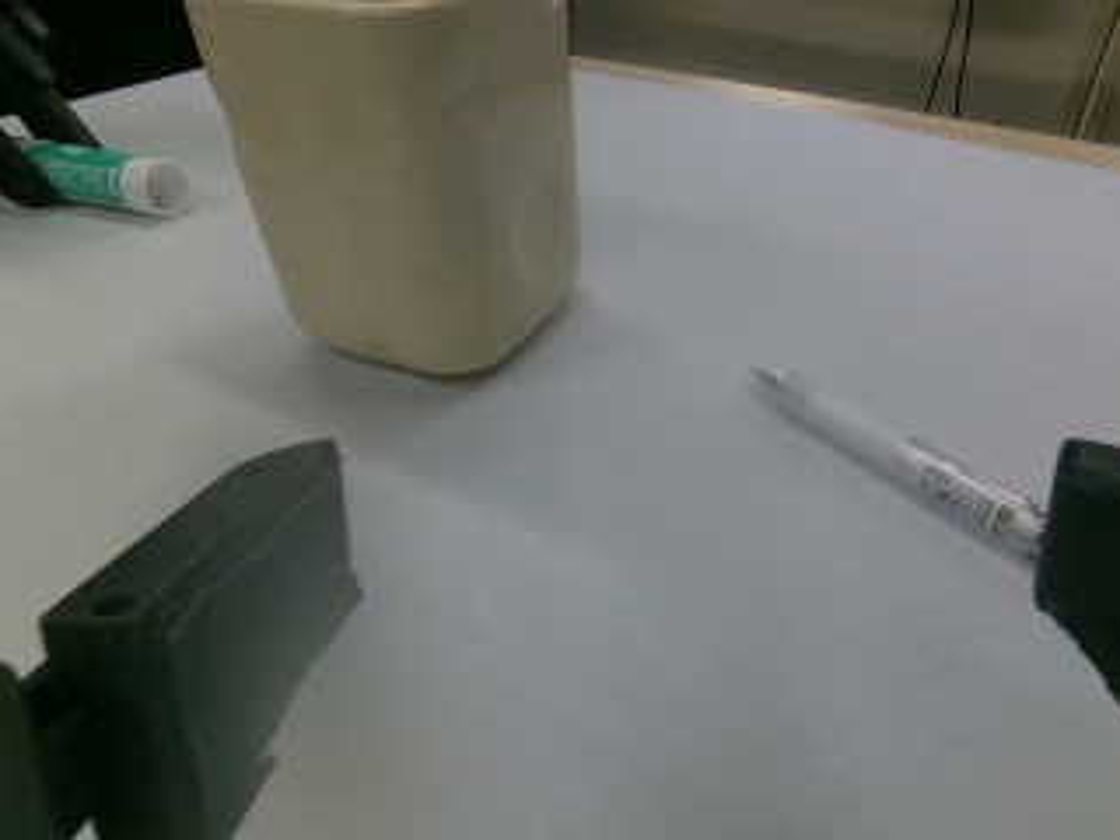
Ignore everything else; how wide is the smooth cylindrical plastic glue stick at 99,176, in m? The estimated width of the smooth cylindrical plastic glue stick at 99,176 is 0.024 m.
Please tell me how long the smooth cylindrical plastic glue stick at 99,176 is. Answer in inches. The true length of the smooth cylindrical plastic glue stick at 99,176, not its pixel size, is 2.7 in.
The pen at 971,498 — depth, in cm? The pen at 971,498 is at a depth of 18.3 cm.
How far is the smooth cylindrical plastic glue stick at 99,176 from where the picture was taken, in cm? Looking through the camera, the smooth cylindrical plastic glue stick at 99,176 is about 33.0 cm away.
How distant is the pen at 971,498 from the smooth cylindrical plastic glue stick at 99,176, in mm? The pen at 971,498 lies at a distance from the smooth cylindrical plastic glue stick at 99,176 of about 367 mm.
